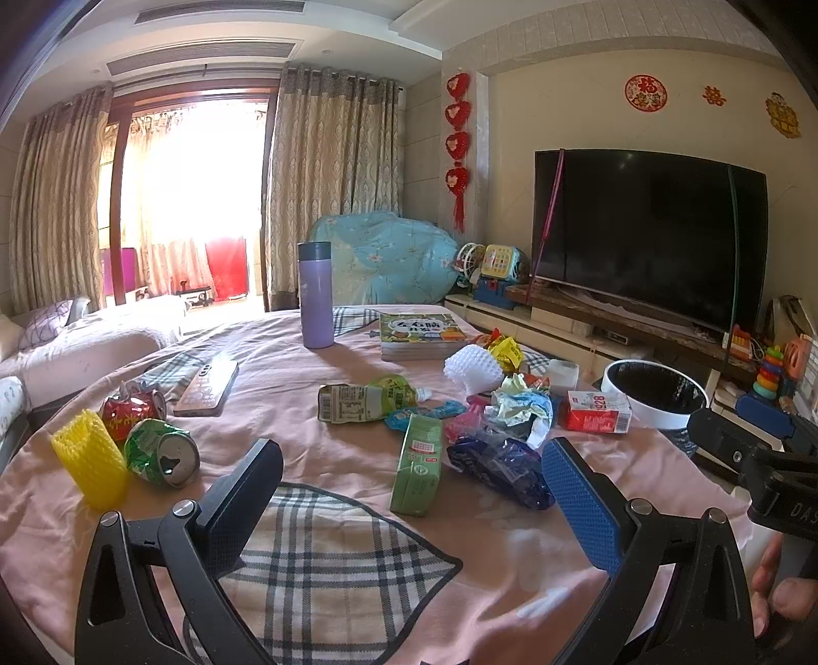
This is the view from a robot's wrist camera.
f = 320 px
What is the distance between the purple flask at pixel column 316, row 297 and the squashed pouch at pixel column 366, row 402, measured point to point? 262mm.
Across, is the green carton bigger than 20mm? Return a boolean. True
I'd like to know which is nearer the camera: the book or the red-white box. The red-white box.
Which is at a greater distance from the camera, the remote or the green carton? The remote.
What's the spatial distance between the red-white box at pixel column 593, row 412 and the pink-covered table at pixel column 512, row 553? 209mm.
